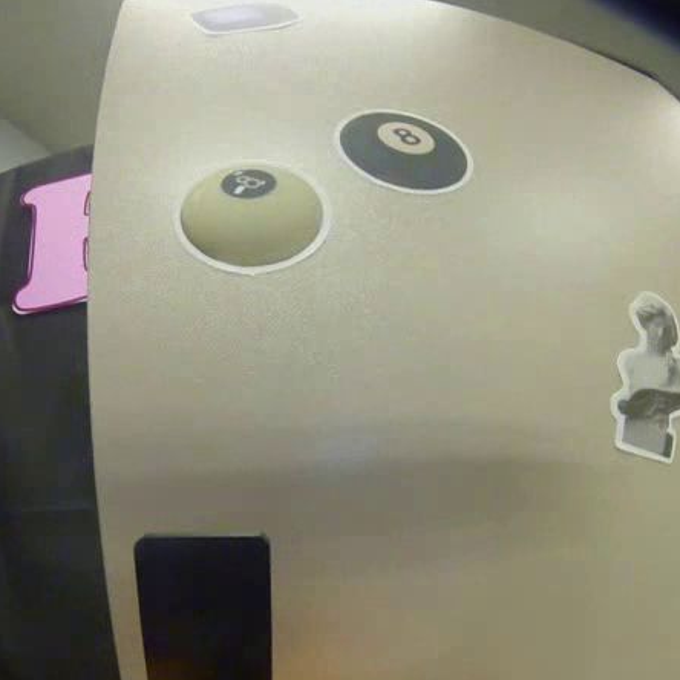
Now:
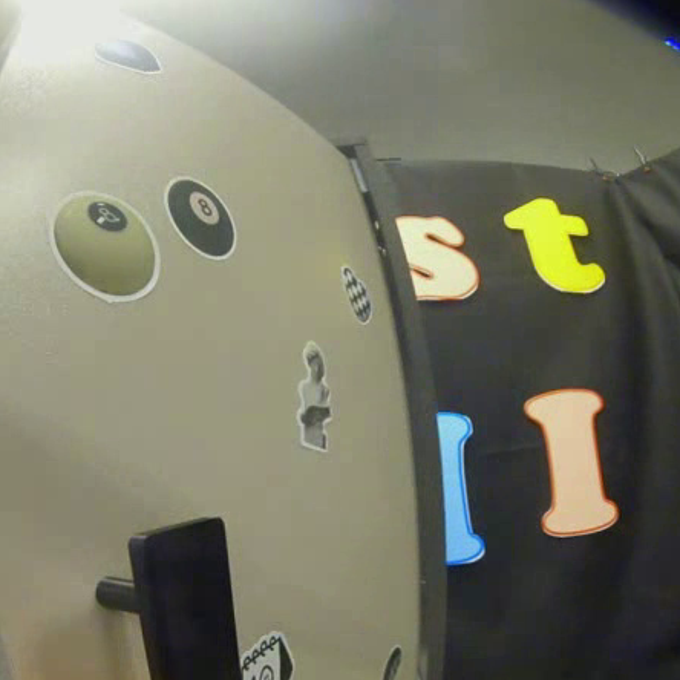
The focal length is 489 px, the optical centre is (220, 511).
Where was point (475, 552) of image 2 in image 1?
hidden
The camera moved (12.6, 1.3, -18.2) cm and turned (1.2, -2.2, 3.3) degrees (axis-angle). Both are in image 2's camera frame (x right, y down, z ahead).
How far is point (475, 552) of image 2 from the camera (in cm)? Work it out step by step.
Match in image 1: hidden, so can't triangulate
Depth by eye: about 81.2 cm
